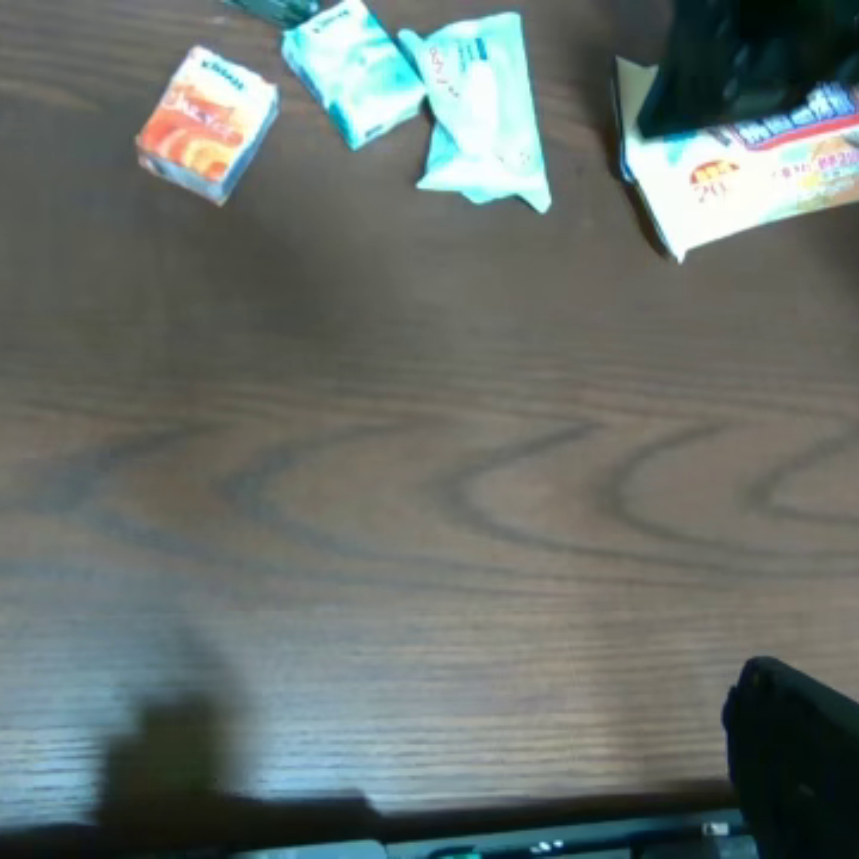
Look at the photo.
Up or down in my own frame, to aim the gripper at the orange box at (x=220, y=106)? Move up.
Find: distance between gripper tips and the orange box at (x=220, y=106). Something like 15.5 inches.
